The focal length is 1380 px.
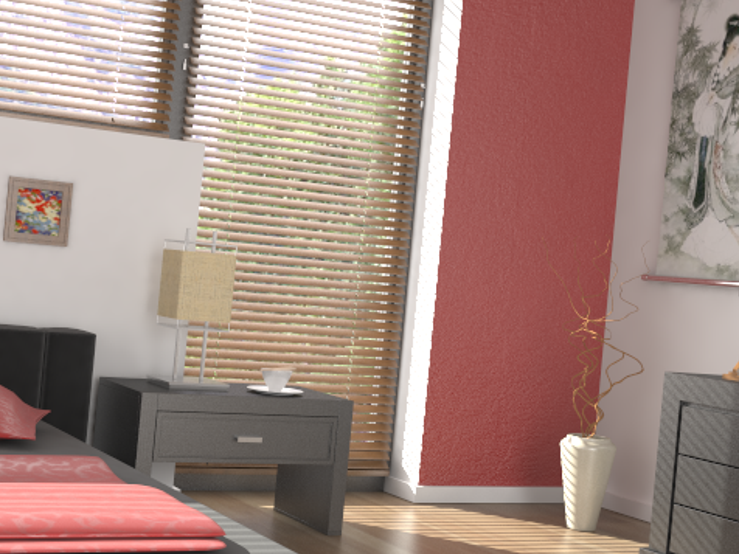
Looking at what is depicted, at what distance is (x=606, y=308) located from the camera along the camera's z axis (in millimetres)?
5474

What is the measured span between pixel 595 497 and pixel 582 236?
110cm

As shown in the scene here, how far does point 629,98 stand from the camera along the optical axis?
17.9 feet

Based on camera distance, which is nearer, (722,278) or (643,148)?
(722,278)

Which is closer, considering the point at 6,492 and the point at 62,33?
the point at 6,492

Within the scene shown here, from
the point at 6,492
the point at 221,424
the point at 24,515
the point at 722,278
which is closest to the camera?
the point at 24,515

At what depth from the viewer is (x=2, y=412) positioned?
11.5 ft

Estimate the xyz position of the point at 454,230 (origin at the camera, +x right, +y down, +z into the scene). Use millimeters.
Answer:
(313, -173, 5112)

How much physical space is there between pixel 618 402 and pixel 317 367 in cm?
120

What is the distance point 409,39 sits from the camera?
5.19 meters

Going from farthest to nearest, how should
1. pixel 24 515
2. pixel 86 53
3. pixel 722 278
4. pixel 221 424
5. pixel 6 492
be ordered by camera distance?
1. pixel 722 278
2. pixel 86 53
3. pixel 221 424
4. pixel 6 492
5. pixel 24 515

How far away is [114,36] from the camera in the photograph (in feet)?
15.2

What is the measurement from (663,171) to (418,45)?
1.05m

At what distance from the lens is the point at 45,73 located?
15.0 ft

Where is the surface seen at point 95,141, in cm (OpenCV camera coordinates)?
(-87, -43, 433)

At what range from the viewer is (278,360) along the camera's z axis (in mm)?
4972

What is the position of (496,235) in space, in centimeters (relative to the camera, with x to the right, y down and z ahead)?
(48, -16, 520)

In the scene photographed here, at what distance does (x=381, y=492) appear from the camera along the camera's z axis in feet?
17.2

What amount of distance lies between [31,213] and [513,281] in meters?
1.90

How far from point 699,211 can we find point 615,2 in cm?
96

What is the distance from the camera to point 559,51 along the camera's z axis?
5.30 meters

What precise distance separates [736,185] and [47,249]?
2.39 metres

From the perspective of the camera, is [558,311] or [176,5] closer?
[176,5]
